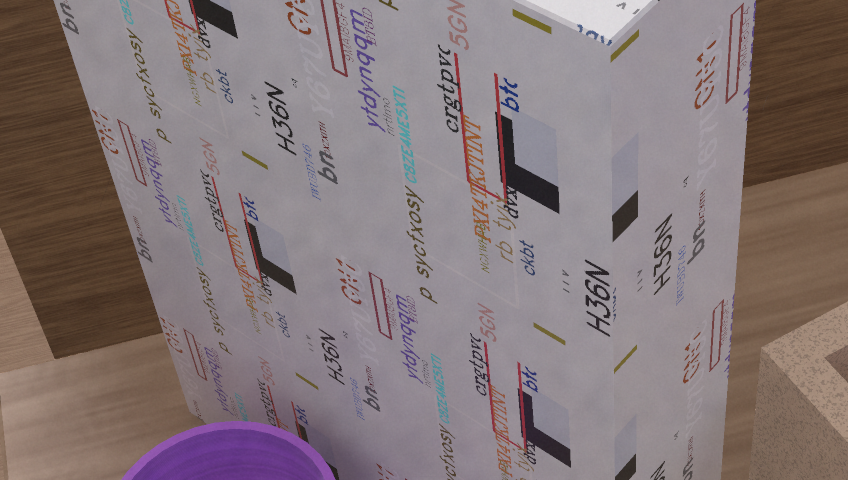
Query: What is the depth value of point 383,80?
A. 38.8 cm
B. 58.6 cm
Result: A
Query: Looking at this photo, what's the depth of point 201,339?
A. 57.4 cm
B. 28.5 cm
C. 40.4 cm
D. 81.4 cm
Result: A
Query: Work out how far point 124,405 is from the camera's viewpoint.
A. 63.6 cm
B. 127.2 cm
Result: A
